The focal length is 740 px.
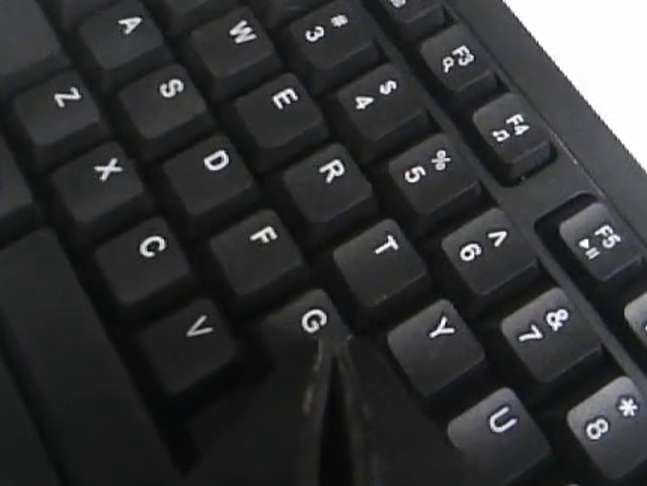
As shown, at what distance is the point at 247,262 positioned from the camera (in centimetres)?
13.9

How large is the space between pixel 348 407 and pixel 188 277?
56mm

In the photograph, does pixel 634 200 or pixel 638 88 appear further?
pixel 638 88

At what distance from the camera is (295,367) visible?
10.3 cm

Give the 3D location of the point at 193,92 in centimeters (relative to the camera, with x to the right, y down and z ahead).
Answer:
(-2.7, -3.1, 15.0)

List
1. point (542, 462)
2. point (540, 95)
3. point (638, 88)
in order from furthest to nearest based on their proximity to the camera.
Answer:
1. point (638, 88)
2. point (540, 95)
3. point (542, 462)

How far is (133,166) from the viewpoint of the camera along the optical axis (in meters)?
0.15

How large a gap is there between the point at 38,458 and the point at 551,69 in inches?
4.92

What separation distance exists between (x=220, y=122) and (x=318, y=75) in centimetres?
2.2

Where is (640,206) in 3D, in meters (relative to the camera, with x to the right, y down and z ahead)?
(0.062, -0.007, 0.146)

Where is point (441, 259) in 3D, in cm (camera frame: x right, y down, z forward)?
(2.2, 0.3, 14.1)

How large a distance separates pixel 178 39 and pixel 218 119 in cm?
2.1

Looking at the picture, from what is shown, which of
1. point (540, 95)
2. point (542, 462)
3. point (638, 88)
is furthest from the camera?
point (638, 88)

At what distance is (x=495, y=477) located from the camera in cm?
12.7

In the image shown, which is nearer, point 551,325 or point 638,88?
point 551,325

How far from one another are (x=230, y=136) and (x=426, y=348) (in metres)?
0.06

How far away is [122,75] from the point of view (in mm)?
153

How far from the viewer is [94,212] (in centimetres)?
14.2

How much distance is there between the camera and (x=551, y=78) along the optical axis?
0.15m

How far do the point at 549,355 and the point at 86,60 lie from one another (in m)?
0.11

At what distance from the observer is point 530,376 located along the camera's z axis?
0.13m

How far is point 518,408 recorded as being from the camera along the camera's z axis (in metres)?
0.13
